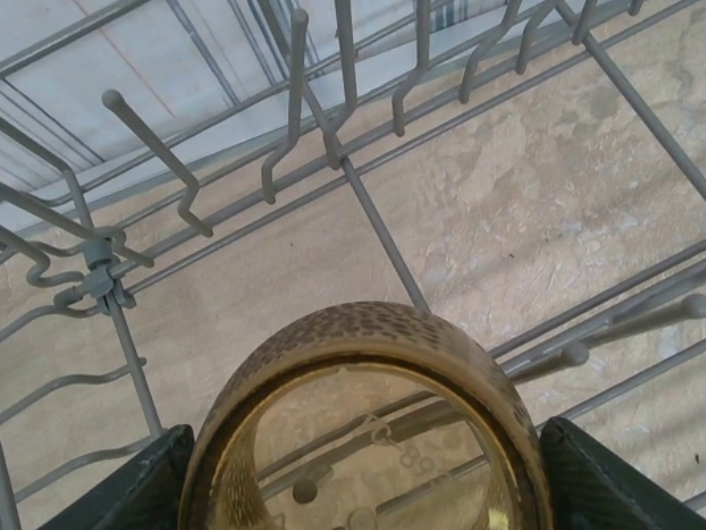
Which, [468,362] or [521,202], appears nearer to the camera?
[468,362]

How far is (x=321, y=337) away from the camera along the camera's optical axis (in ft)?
0.284

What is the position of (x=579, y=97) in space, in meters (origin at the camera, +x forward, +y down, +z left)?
(0.239, -0.079, -0.106)

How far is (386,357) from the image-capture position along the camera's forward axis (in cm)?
8.3

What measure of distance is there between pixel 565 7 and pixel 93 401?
27.7cm

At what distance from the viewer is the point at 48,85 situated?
0.243 meters

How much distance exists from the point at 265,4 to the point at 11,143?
0.504 ft

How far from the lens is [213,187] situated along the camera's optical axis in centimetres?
25.5

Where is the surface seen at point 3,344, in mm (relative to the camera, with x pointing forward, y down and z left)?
(252, 39, 171)

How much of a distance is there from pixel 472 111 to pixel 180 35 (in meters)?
0.142

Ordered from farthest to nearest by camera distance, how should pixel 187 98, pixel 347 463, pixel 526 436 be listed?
pixel 187 98 > pixel 347 463 > pixel 526 436

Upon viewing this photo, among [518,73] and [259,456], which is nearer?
[259,456]

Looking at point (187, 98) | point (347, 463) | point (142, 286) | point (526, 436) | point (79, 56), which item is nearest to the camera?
point (526, 436)

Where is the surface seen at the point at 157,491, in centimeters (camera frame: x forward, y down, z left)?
(7.8, 3.4, 3.0)

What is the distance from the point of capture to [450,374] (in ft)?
0.268

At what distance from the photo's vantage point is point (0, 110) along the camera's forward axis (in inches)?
9.76

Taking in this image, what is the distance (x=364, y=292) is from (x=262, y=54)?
5.34 inches

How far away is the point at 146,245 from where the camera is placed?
0.824ft

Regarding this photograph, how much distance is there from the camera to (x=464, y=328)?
21.7 cm

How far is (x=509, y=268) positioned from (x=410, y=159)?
0.230 ft

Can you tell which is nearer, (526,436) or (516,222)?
(526,436)

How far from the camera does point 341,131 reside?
25.3 centimetres

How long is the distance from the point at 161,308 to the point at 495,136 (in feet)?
0.580
